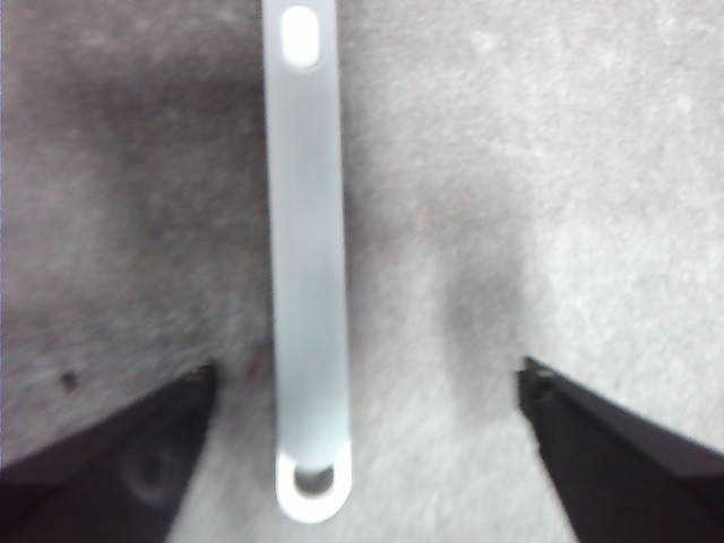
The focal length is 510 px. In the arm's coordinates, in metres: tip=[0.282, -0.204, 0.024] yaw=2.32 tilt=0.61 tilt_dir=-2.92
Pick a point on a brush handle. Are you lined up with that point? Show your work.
Brush handle: at (307, 260)
Going straight down, the gripper lands at: (353, 374)
Gap right in the image ≈ -0.016 m
Gap up in the image ≈ 0.031 m
Image right, in the arm's axes = (cos(yaw), sin(yaw)) = (cos(2.32), sin(2.32)) = (-0.681, 0.732)
Image up, in the arm's axes = (-sin(yaw), cos(yaw)) = (-0.732, -0.681)
Move = gap right · image right + gap up · image up = -0.016 · (-0.681, 0.732) + 0.031 · (-0.732, -0.681) = (-0.012, -0.033) m
Goal = tip + move = (0.282, -0.204) + (-0.012, -0.033) = (0.270, -0.237) m
Distance to move = √((-0.012)² + (-0.033)²) = 0.035 m
Lined up (within 0.02 m)? 0.035 ≥ 0.02, so no
